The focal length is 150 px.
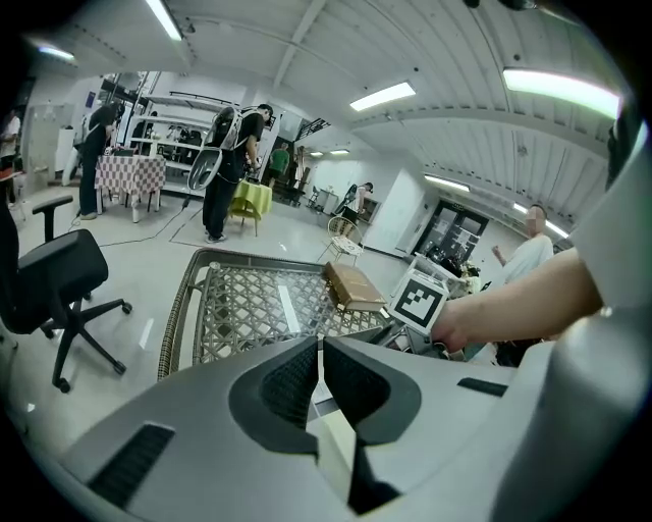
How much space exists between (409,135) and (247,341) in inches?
150.49

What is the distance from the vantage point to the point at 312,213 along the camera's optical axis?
12.951 ft

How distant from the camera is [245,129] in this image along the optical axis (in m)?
1.086

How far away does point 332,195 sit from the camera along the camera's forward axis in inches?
186.83

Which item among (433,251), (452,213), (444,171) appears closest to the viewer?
(433,251)

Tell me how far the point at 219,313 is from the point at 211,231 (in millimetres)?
1555

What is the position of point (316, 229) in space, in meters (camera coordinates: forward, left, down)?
(3.778, 0.124, -0.791)

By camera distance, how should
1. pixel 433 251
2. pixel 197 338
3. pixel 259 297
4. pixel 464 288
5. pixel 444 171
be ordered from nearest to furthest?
1. pixel 197 338
2. pixel 259 297
3. pixel 433 251
4. pixel 464 288
5. pixel 444 171

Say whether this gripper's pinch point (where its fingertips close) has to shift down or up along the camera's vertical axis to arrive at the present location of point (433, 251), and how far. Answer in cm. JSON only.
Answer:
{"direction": "up", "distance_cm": 20.3}

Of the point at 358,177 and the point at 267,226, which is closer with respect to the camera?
the point at 267,226

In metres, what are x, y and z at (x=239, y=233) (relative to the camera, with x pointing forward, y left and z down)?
(1.954, 1.119, -0.380)

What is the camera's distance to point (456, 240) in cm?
388.4

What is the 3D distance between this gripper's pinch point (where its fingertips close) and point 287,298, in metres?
0.328

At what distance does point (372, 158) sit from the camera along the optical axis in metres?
3.714

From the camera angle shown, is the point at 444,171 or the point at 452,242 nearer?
the point at 444,171

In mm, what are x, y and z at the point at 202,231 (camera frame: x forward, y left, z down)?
(1587, 1454, -362)

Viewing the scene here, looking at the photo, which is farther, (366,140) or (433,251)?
(366,140)

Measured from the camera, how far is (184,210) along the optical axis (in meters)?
1.832

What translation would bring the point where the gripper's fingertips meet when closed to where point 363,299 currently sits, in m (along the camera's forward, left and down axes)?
(0.339, -0.119, 0.061)

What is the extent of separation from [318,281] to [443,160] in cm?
396.7

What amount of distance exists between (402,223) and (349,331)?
4.536 metres

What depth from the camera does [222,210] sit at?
4.530 ft

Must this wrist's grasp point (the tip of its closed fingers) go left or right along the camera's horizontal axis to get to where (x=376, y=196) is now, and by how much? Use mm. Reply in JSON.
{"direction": "right", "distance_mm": 1391}

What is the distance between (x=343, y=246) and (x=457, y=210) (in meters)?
4.899

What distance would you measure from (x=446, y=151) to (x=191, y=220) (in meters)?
4.491

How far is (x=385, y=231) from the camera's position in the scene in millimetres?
3982

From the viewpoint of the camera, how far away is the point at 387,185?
3.355m
